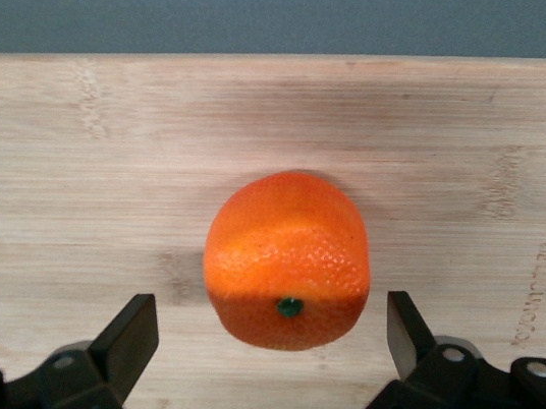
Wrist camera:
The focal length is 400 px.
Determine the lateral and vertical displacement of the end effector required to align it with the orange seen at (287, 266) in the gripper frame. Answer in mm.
The horizontal and vertical correction to target the orange seen at (287, 266) is 7 mm to the right and 32 mm up.
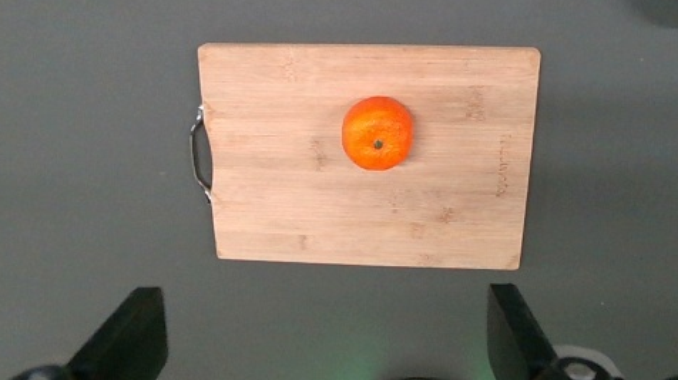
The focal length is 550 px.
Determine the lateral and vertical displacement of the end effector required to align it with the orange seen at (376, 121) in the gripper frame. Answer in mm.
The horizontal and vertical correction to target the orange seen at (376, 121) is 22 mm to the right and 25 mm up.
